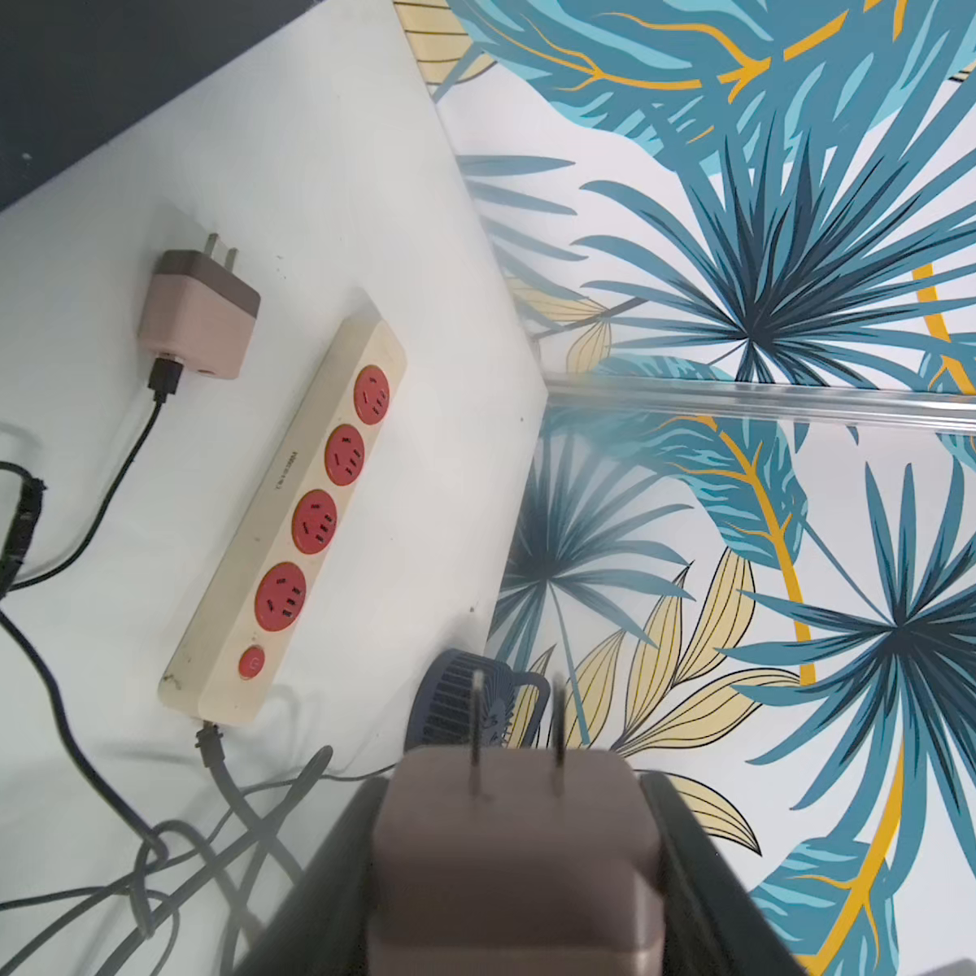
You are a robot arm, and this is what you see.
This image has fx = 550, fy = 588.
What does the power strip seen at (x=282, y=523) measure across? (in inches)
2.0

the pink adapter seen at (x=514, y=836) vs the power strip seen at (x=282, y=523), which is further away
power strip

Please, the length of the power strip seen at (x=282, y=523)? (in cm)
24.7

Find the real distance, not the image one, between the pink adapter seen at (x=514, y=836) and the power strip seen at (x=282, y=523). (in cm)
27.1

